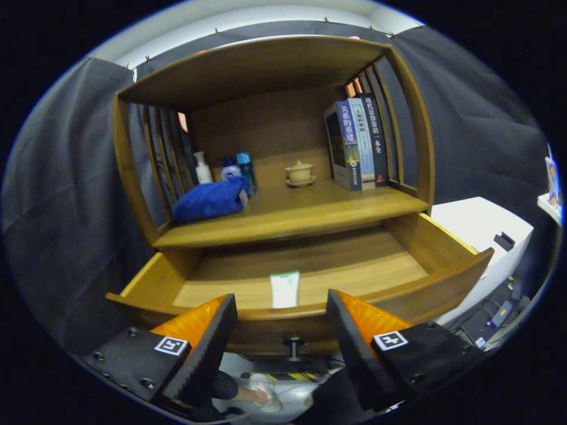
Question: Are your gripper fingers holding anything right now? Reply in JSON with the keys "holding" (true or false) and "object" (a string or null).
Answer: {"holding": false, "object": null}

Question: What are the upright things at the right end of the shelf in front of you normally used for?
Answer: They are books, which are normally used for reading.

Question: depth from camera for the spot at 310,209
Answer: 15.9 inches or so.

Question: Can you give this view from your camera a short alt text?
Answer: Two gripper fingers facing a wooden shelf unit

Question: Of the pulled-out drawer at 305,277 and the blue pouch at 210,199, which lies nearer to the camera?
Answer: the pulled-out drawer

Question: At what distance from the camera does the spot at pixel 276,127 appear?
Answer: It's about 25.9 inches away.

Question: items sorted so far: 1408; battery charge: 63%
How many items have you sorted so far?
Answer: I have sorted 1408 items so far.

